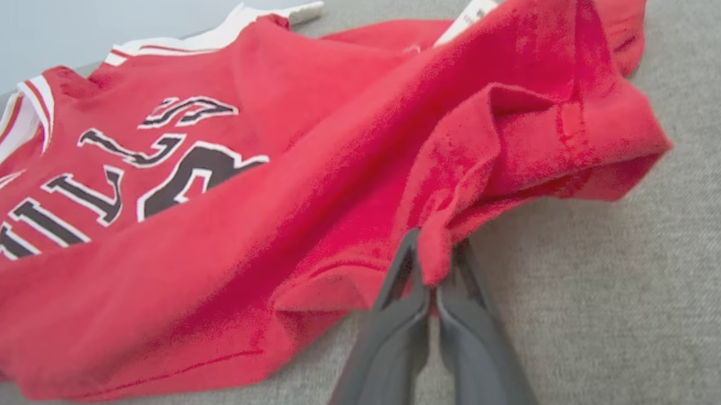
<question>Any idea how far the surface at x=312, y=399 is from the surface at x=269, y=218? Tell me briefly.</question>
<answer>My estimate is 56 mm.</answer>
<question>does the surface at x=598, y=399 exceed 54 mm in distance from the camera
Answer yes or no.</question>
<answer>yes</answer>
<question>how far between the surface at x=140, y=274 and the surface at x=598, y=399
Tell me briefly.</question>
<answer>I'd say 146 mm.</answer>
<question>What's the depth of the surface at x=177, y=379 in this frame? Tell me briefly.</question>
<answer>It's about 158 mm away.</answer>
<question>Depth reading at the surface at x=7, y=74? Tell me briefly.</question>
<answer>Depth: 826 mm.</answer>
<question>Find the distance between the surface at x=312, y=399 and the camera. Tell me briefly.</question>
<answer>Looks like 137 mm.</answer>
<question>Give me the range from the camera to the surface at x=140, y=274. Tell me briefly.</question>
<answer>162 mm.</answer>
